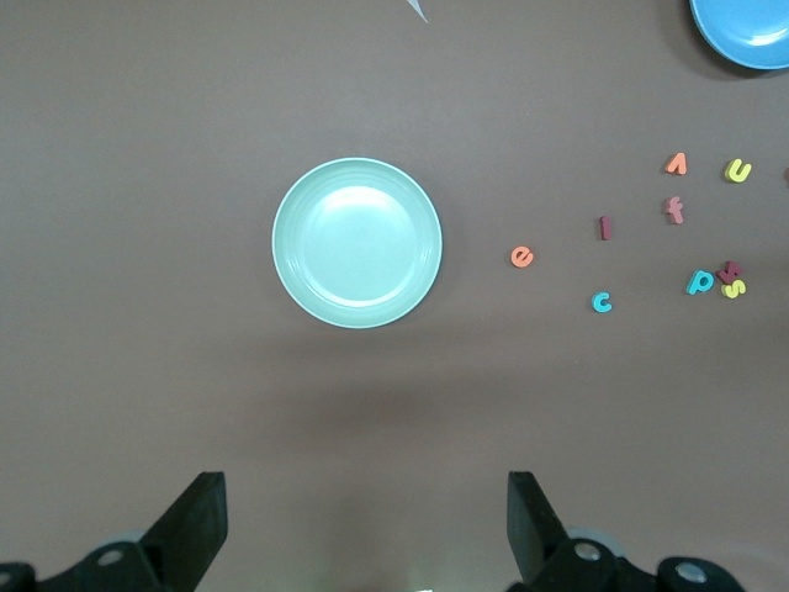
Q: Report the distance the green plate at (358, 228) lies ahead of the fingertips along the gripper's heading.
A) 16.4 inches
B) 30.8 inches
C) 58.0 inches
A: A
Q: Lateral offset direction of the green plate relative to the TCP: left or right?
A) left
B) right
A: A
Q: How much up-down offset separates the green plate from the TCP's approach line in the tool frame?
A) up: 4.4 inches
B) down: 4.4 inches
A: A
